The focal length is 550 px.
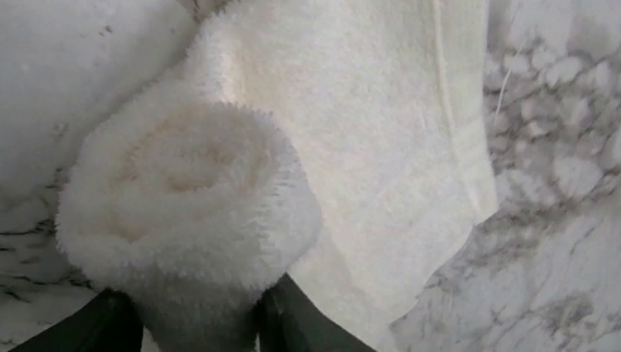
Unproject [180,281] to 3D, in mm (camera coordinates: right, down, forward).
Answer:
(-28, 23, 116)

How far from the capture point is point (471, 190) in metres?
0.269

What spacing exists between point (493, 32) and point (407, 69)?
0.067 meters

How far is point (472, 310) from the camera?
0.327 meters

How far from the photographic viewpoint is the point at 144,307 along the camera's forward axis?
0.395 ft

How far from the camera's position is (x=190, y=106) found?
0.138 m

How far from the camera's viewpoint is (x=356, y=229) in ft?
0.708

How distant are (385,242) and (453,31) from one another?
0.086 m

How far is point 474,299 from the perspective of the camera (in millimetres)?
325

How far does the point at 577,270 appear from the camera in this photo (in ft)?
1.380

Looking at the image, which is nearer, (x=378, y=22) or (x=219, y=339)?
(x=219, y=339)

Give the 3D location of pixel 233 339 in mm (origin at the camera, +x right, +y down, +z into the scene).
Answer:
(-19, 40, 130)

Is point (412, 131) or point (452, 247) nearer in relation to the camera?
point (412, 131)

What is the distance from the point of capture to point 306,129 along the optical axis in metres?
0.182

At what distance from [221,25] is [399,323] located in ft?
0.587

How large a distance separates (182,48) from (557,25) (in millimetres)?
209

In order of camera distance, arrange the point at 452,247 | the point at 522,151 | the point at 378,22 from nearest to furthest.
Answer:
the point at 378,22
the point at 452,247
the point at 522,151

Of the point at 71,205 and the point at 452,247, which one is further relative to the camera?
the point at 452,247

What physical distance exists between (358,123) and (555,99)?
0.526ft

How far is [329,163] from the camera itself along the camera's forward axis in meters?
0.195

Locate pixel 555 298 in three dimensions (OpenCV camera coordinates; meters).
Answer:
(0.172, 0.087, 0.412)

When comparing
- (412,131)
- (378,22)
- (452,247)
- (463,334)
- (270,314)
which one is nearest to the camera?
(270,314)
